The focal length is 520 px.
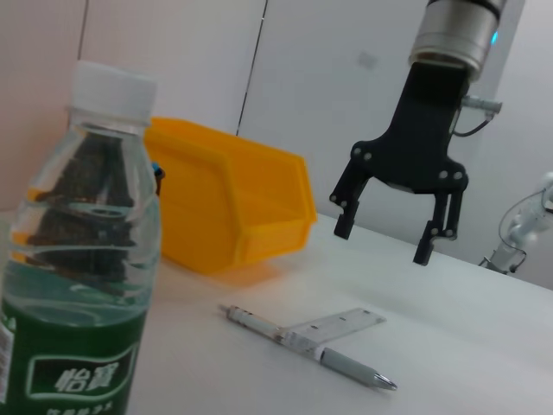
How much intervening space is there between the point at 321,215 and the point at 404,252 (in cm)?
16.9

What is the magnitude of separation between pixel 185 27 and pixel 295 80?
0.820 feet

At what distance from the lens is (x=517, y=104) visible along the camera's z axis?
2.393 metres

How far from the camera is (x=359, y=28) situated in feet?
2.843

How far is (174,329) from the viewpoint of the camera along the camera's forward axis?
1.268 ft

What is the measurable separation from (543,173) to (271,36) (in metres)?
1.950

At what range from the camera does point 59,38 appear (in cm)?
54.2

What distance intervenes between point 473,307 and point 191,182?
0.348m

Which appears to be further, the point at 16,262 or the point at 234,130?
the point at 234,130

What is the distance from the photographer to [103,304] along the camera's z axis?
20.8 cm

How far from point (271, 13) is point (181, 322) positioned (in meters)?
0.668

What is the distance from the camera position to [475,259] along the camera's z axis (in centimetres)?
257.0

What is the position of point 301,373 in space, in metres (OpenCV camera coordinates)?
(0.021, 0.114, 0.369)

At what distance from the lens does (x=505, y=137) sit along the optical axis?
243.1cm

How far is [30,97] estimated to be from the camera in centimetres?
53.4

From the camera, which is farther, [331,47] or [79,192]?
[331,47]

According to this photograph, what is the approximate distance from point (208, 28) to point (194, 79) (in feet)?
0.248

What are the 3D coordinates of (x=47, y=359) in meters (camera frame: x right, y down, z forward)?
(-0.086, 0.058, 0.205)

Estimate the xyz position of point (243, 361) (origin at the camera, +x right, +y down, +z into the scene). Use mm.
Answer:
(-19, 105, 365)

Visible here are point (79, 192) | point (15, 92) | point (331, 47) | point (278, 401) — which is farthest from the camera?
point (331, 47)

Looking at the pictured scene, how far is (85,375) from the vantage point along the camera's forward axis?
213 millimetres

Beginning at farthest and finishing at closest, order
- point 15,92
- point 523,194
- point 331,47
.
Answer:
1. point 523,194
2. point 331,47
3. point 15,92

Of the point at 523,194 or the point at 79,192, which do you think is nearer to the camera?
the point at 79,192
